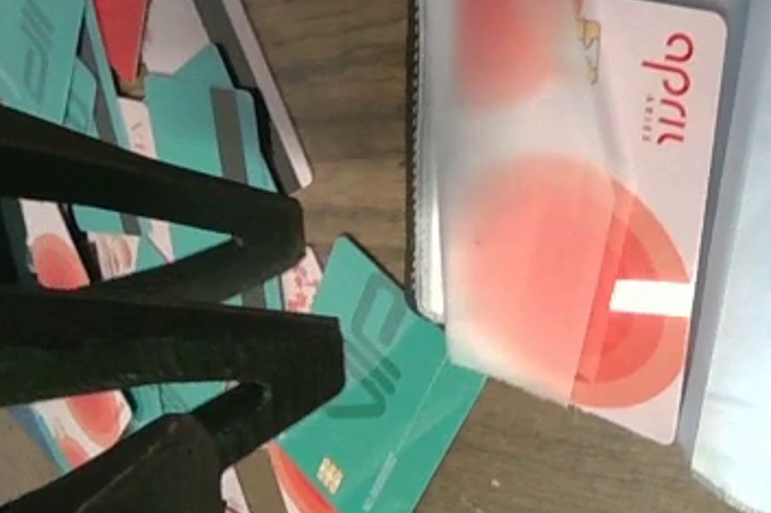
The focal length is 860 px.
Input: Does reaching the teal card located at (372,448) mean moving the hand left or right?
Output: left
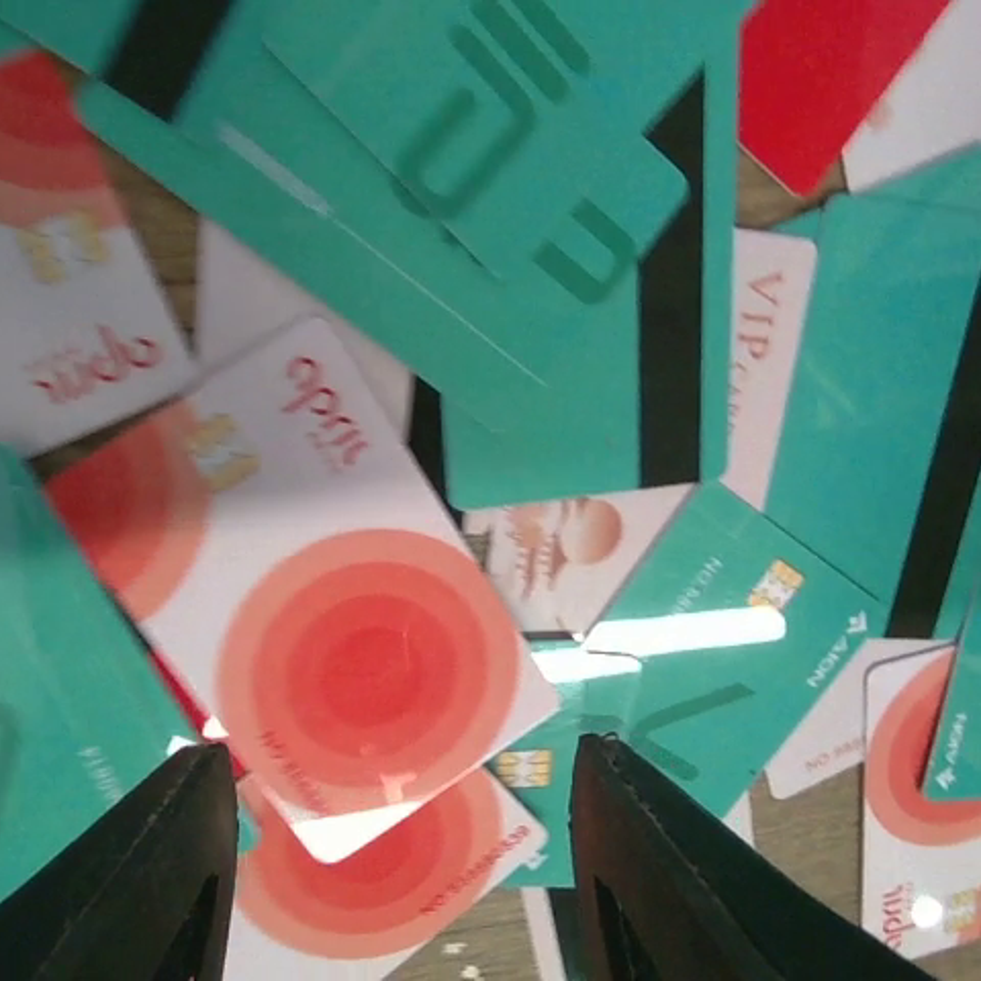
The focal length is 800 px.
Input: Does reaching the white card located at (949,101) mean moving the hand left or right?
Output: right
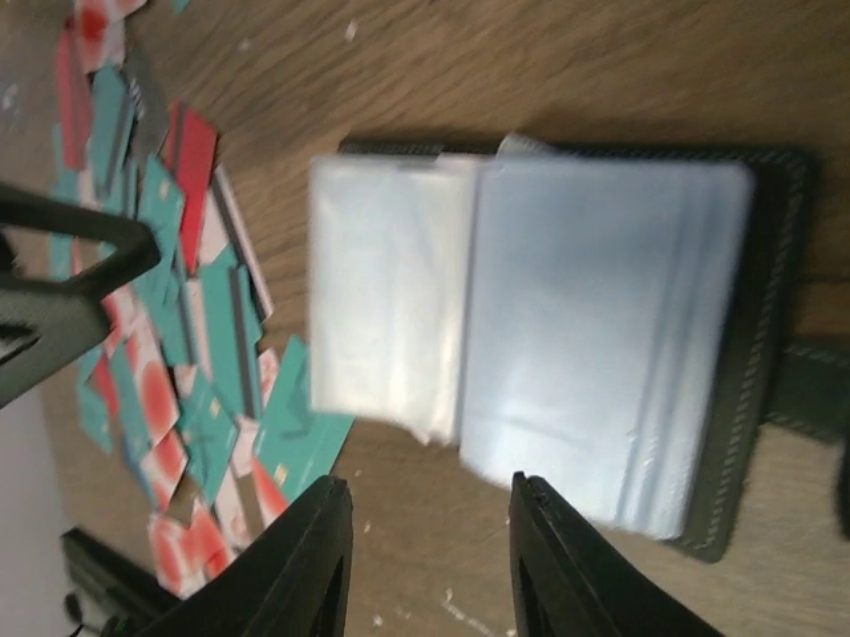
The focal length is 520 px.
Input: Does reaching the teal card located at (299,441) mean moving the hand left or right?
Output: left
